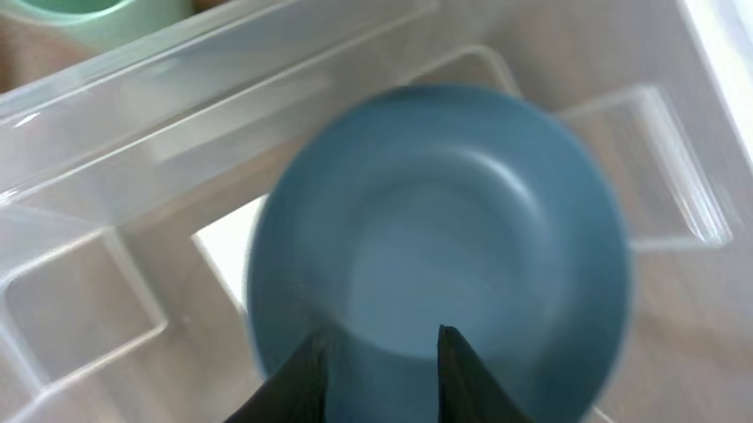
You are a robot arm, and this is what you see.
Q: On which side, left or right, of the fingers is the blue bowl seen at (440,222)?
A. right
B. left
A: A
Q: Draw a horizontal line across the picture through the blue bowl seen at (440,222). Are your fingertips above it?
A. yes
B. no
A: B
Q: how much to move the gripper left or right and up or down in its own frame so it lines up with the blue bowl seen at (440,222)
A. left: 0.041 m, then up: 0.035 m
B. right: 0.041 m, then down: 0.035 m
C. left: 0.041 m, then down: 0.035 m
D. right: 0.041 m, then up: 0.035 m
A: B
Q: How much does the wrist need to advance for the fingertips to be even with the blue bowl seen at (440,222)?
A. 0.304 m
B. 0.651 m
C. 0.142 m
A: C
